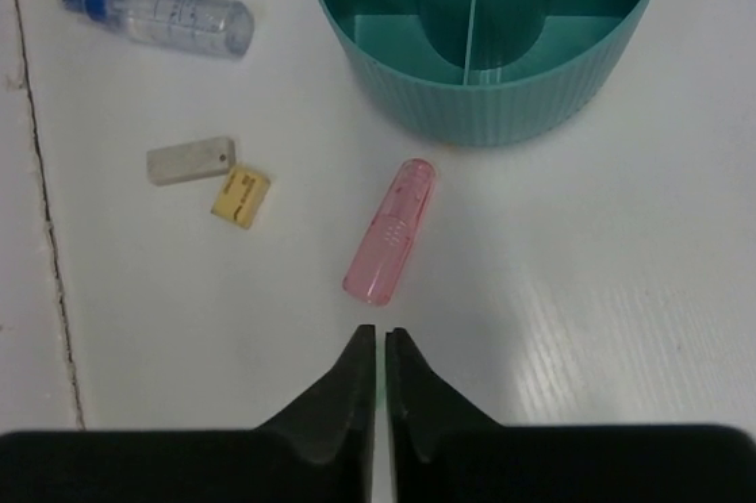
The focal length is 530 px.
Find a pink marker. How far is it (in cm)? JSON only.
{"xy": [371, 280], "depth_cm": 28.9}
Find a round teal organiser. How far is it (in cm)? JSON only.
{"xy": [488, 37], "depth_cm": 25.0}
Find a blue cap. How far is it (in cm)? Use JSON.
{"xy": [83, 2], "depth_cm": 33.8}
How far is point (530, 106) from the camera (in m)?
0.23
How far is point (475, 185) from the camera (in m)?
0.29
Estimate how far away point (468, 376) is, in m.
0.28
